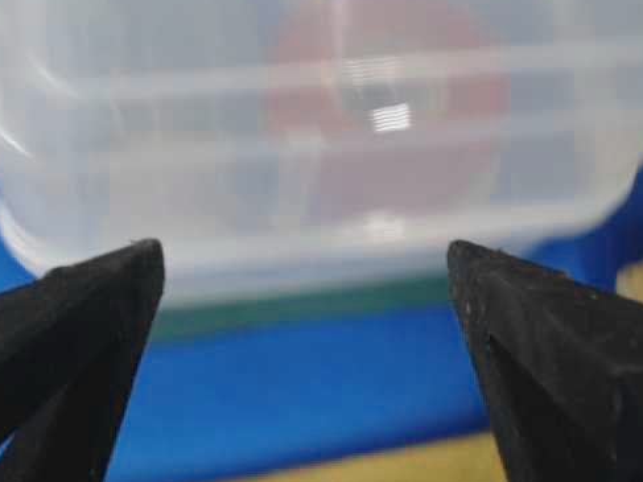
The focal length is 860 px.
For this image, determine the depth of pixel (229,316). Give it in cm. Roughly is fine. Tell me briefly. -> Estimated at 30 centimeters.
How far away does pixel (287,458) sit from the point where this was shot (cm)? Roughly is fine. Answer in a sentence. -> Its depth is about 28 centimeters.
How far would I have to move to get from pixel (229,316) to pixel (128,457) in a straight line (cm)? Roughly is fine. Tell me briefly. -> 6 centimeters or so.
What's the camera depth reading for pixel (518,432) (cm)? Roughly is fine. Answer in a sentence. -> I'd say 12 centimeters.
